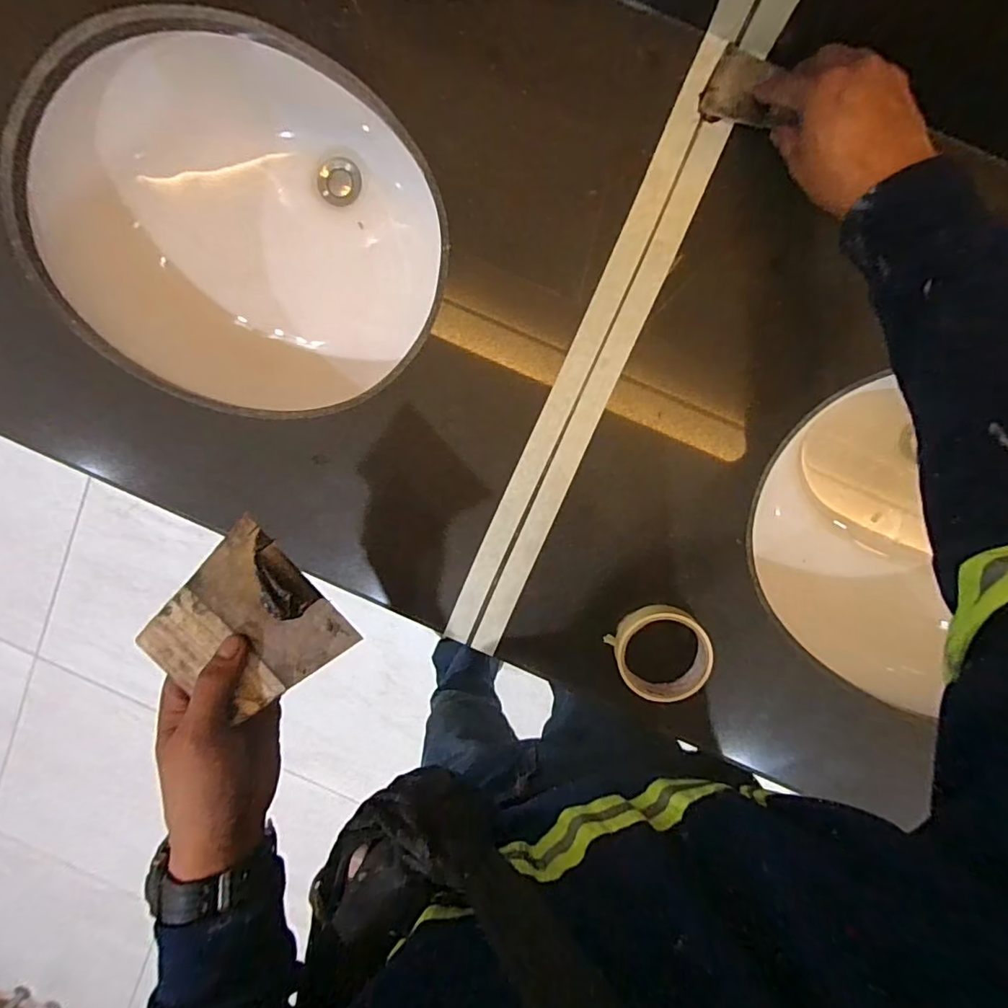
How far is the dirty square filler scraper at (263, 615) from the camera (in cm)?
34.1
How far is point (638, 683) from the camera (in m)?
0.488
